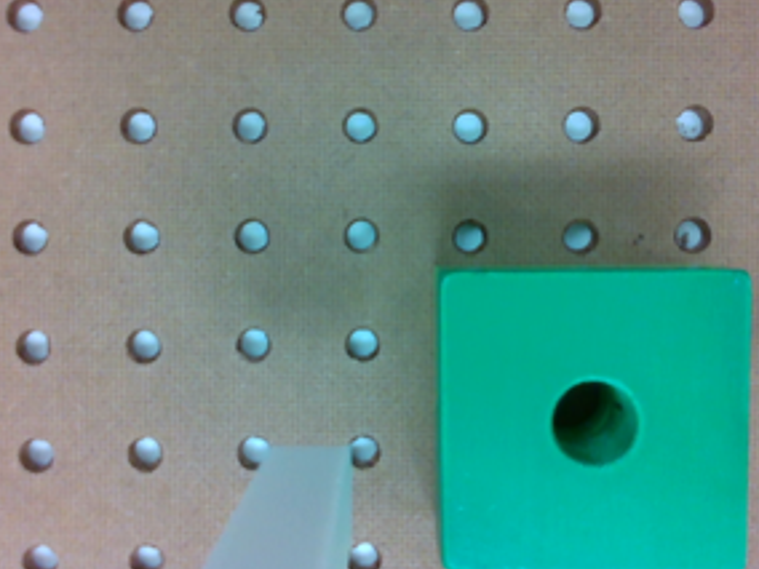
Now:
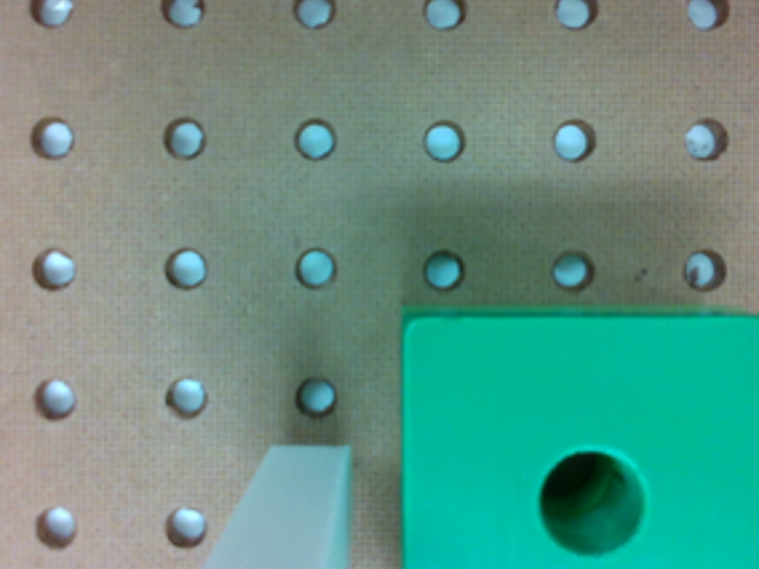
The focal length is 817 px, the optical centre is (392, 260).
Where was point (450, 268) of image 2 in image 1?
[475, 235]
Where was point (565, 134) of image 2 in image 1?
[573, 120]
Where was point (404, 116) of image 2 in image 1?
[436, 105]
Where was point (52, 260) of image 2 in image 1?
[139, 229]
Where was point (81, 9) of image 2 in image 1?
[161, 15]
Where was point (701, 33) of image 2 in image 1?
[690, 32]
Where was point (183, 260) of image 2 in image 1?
[249, 229]
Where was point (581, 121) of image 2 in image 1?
[587, 108]
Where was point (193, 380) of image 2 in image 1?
[259, 330]
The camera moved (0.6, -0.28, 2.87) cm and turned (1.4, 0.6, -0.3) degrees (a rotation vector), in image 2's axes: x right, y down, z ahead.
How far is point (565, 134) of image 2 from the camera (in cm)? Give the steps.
In image 1: (573, 120)
Lens distortion: small
With the camera's turn undone = (573, 120) rotated by (-1.4, -0.6, 0.3) degrees = (564, 142)
Parallax in y = 142 - 134 = 8 px, too small to triangulate
Estimated depth ≈ 16.2 cm
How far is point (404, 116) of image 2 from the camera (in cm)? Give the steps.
In image 1: (436, 105)
Lens distortion: small
With the camera's turn undone = (436, 105) rotated by (-1.4, -0.6, 0.3) degrees = (428, 126)
Parallax in x = 428 - 404 = 24 px
Pixels from centre = 428 - 392 = 36 px
Depth = (focal length × move right - pixels from centre × move ahead) / parallax = (817 × 0.6 - 36 × 2.87) / 24 = (490.2 - 103.32) / 24 = 386.88 / 24 = 16.1 cm
